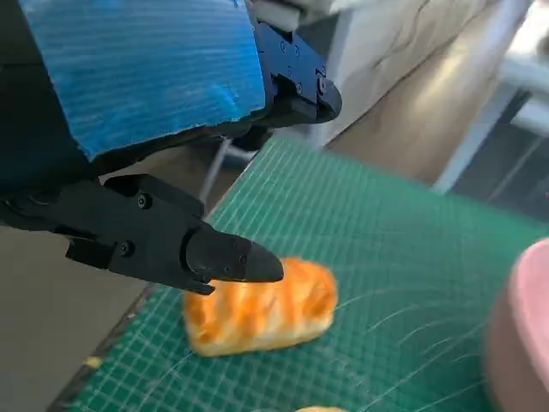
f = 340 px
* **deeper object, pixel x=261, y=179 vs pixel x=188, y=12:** Pixel x=261, y=179.
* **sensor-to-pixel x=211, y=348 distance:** 8.7 inches.
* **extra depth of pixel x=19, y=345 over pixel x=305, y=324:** 22.0 inches.
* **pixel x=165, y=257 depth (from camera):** 3.5 inches.
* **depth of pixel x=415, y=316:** 11.2 inches.
